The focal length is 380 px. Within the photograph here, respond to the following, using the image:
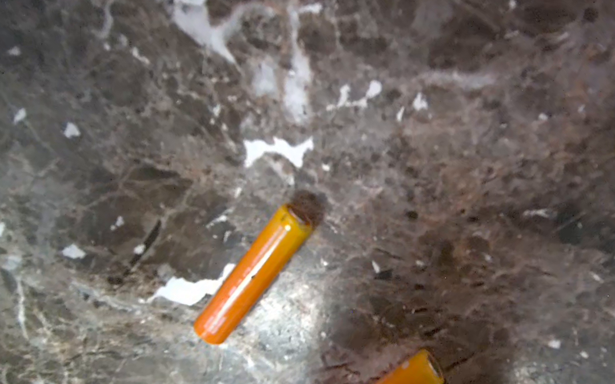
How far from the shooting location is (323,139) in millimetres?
106

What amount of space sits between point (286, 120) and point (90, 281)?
7.9cm

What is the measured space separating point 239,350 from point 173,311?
23mm

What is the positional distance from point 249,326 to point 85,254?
0.180 ft

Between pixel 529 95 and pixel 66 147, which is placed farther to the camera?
pixel 66 147

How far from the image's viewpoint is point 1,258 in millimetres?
139

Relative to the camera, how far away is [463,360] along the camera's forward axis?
0.321 ft

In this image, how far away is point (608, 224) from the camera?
0.281ft

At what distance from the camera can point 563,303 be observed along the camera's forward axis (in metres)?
0.089

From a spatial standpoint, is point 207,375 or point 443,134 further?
point 207,375

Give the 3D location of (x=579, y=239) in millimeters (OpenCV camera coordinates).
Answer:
(70, 11, 88)

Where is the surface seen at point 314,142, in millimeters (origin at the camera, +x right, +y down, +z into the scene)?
(3, -12, 107)

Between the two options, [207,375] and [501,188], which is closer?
[501,188]

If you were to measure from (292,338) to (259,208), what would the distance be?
37 mm

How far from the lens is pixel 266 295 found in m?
0.114

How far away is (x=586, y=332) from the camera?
0.289 ft

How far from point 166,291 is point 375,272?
6.5 cm

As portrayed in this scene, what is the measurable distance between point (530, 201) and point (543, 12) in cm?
4.2

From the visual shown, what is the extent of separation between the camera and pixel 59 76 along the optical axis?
127 mm

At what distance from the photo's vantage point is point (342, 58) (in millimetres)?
103

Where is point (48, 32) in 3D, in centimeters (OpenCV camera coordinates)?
(-6.9, -3.9, 12.7)
